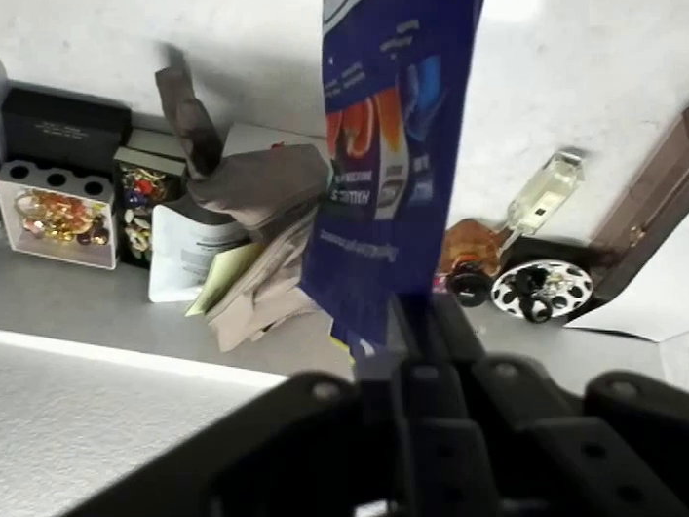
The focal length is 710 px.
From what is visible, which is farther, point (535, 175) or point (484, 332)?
point (484, 332)

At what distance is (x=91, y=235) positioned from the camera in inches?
27.31

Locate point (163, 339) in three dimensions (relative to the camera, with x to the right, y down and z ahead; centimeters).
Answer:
(-17.9, 8.0, 69.4)

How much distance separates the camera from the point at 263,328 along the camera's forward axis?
26.04 inches

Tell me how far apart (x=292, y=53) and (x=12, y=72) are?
25.3 centimetres

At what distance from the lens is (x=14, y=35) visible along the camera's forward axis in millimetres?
583

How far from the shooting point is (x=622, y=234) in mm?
683

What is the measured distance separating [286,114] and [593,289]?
1.139 feet

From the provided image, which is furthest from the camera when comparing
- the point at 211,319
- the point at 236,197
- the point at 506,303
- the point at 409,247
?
the point at 506,303

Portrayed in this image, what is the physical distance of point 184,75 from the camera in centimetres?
59.2

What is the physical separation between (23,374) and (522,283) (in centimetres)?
50.1

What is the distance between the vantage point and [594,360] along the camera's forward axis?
2.549 ft

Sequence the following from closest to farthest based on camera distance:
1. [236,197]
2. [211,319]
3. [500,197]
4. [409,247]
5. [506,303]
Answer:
[409,247]
[236,197]
[211,319]
[500,197]
[506,303]

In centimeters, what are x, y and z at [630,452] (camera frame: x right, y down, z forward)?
(3.9, 2.6, 10.1)

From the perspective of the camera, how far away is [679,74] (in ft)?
1.900

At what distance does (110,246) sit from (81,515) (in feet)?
2.121

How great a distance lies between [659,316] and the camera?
730 mm

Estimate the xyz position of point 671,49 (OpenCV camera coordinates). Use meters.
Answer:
(0.245, -0.158, 0.561)

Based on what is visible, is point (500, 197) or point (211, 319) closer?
point (211, 319)

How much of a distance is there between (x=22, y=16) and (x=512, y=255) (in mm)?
498

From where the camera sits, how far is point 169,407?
67.0 centimetres

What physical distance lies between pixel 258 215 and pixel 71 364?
10.65 inches
